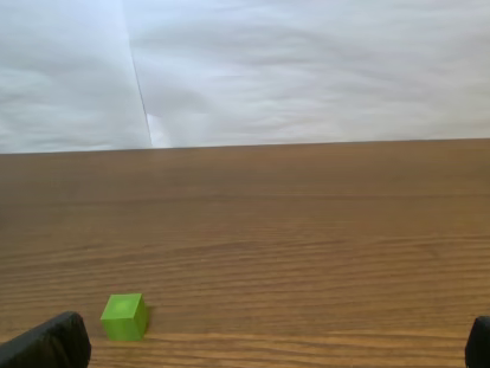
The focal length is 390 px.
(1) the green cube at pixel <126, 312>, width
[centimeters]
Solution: Roughly 3.7 centimeters
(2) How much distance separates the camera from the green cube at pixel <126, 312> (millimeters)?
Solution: Roughly 309 millimeters
